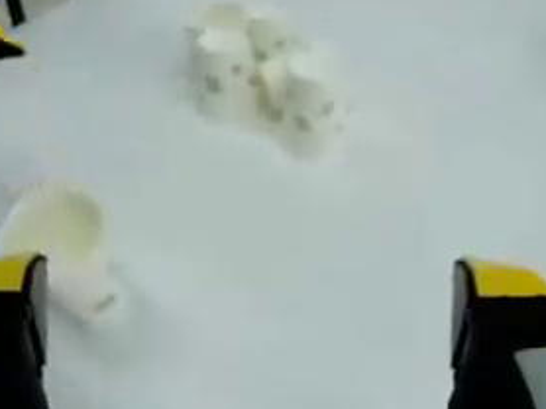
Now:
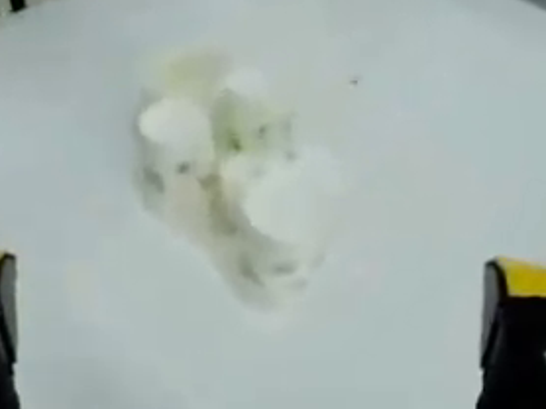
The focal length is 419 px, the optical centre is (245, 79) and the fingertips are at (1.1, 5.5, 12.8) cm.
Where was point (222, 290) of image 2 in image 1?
[280, 151]
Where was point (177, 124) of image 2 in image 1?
[226, 41]
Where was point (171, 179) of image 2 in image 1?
[228, 80]
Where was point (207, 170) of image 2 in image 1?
[251, 72]
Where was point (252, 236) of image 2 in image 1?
[300, 90]
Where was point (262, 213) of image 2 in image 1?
[304, 68]
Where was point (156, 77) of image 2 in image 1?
[194, 20]
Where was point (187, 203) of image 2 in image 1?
[241, 98]
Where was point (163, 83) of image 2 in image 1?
[202, 22]
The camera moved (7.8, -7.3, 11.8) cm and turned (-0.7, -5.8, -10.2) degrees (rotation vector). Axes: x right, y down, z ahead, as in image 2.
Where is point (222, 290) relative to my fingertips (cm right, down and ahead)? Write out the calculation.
In image 1: (280, 151)
Lens distortion: too large to triangulate
Depth ≈ 26.5 cm
Right of the camera ≈ -1.6 cm
Down from the camera ≈ 14.6 cm
Offset = (right, down, depth) − fingertips = (-1.6, 14.6, 26.5) − (1.1, 5.5, 12.8) = (-2.7, 9.1, 13.7) cm
Between the fingers? no
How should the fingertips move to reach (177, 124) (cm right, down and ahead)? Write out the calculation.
In image 1: (226, 41)
Lens distortion: small
With the camera's turn undone = (226, 41) rotated by (0.7, 5.8, 10.2) degrees = (276, 37)
Shift in x = 276 − 177 = 99 px
Pixels from centre = 276 − 245 = 31 px
Depth = (focal length × move right − pixels from centre × move ahead) ÷ shift = (419 × 7.8 − 31 × 11.8) ÷ 99 = (3268.2 − 365.8) ÷ 99 = 2902.4 ÷ 99 = 29.3 cm
Right of the camera = (x − centre x) × depth ÷ focal length = (177 − 245) × 29.3 ÷ 419 = -4.8 cm
Down from the camera = (y − centre y) × depth ÷ focal length = (124 − 79) × 29.3 ÷ 419 = 3.1 cm
Offset = (right, down, depth) − fingertips = (-4.8, 3.1, 29.3) − (1.1, 5.5, 12.8) = (-5.9, -2.4, 16.5) cm
Between the fingers? no
